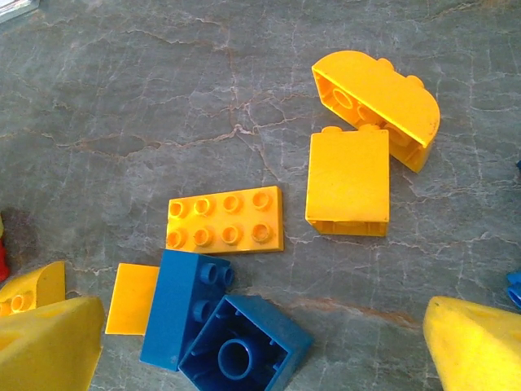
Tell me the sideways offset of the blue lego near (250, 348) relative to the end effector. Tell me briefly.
Looks like 0.5 cm to the left.

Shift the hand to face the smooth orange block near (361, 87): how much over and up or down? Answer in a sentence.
Adjust 4.1 cm to the right and 5.3 cm up.

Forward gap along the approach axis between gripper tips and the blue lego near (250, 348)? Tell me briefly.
0.7 cm ahead.

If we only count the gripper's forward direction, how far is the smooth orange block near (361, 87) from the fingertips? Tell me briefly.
Still 7.4 cm.

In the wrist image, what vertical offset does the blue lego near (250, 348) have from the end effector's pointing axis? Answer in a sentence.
Move 2.5 cm down.

